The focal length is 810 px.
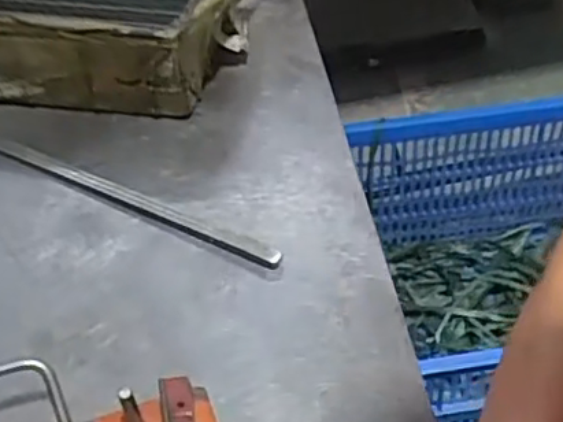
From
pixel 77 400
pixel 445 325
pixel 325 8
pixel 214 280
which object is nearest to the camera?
pixel 77 400

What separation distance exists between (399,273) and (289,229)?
0.812 m

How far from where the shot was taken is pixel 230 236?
19.15 inches

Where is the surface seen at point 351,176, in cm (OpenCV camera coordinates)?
(4.6, -2.3, 52.5)

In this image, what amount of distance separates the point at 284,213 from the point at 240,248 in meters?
0.040

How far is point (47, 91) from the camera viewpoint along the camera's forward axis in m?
0.562

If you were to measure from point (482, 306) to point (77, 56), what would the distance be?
34.14 inches

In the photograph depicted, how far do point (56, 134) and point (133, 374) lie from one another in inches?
7.60

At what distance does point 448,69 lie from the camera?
167.7 cm

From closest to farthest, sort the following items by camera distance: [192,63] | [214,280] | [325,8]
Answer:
[214,280]
[192,63]
[325,8]

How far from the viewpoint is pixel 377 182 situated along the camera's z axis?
1255 mm

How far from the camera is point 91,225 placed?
50.3 cm

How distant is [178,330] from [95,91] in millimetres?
190

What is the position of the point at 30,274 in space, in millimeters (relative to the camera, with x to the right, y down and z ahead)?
(-147, 38, 489)

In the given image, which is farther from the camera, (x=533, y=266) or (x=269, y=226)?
(x=533, y=266)

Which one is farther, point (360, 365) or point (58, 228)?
point (58, 228)

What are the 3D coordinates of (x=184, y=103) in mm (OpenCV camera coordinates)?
(-64, -72, 552)

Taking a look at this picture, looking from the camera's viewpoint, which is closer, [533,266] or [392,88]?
[533,266]

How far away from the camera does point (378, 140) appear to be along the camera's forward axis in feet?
3.726

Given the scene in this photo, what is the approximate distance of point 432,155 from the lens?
3.939 feet

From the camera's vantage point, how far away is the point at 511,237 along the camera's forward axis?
1.307 meters

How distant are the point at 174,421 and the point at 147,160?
20.5 cm

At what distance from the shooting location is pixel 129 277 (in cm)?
47.7
